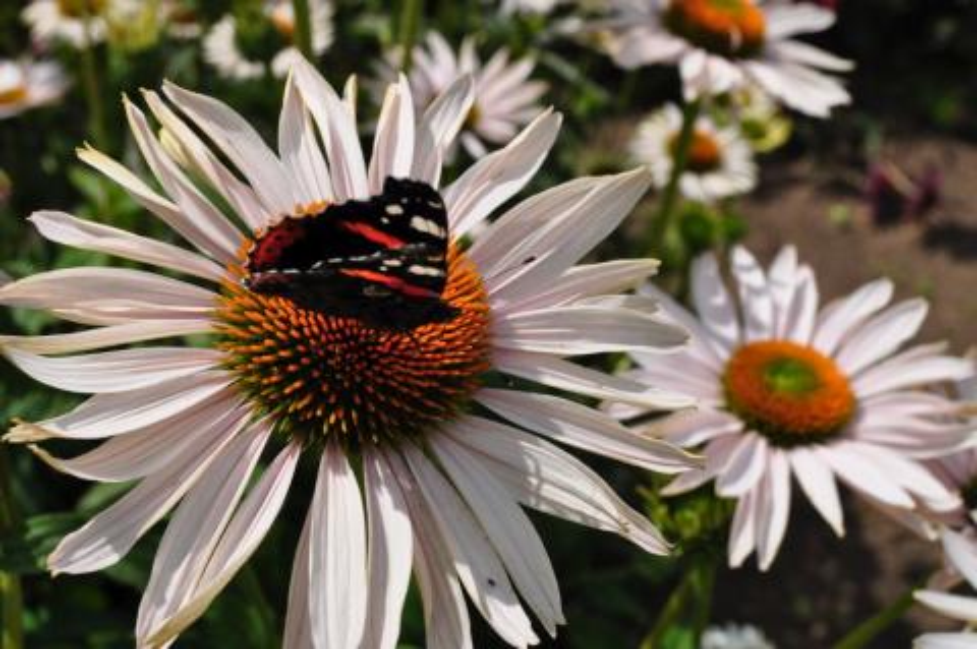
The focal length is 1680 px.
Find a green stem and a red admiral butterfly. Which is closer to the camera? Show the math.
Green stem: at (674, 178), depth ~ 39.5 cm
Red admiral butterfly: at (361, 259), depth ~ 24.1 cm
Compare the depths: 24.1 < 39.5
Answer: red admiral butterfly
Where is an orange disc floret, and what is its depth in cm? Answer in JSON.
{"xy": [357, 361], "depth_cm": 26.5}
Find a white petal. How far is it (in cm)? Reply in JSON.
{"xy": [585, 430], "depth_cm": 26.0}
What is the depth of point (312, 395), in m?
0.26
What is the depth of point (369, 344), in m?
0.27
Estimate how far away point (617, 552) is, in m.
0.46
